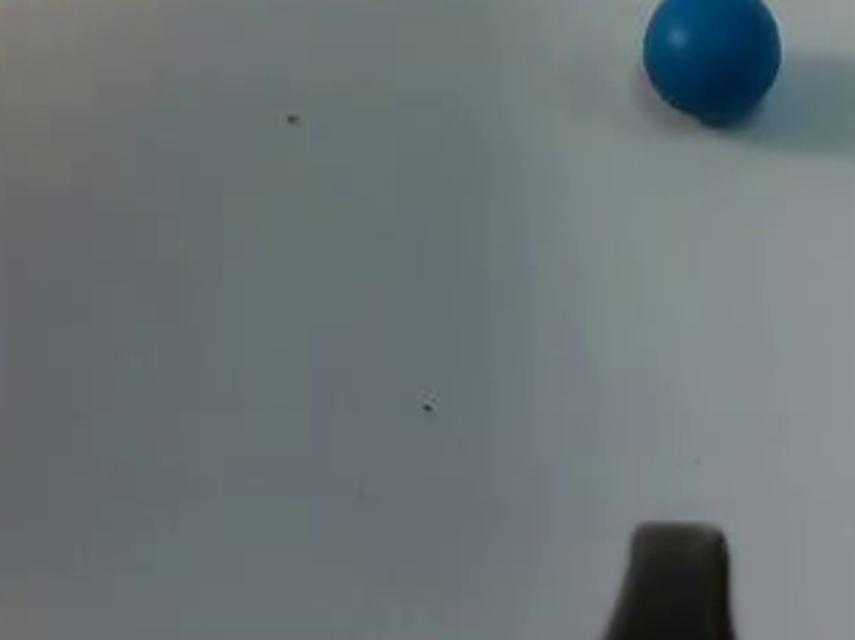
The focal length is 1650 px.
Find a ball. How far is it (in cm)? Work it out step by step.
Location: (712, 47)
Endpoints: (649, 18), (775, 81)
Size in the image = √((775 − 649)² + (81 − 18)²) = 141 px
Physical size ≈ 4.3 cm
Distance from the camera = focal length × physical size / size in the image = 1650 × 4.3 / 141 = 50.3 cm
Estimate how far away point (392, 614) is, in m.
0.417
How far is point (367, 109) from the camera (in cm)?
53.2
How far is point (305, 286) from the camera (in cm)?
48.5
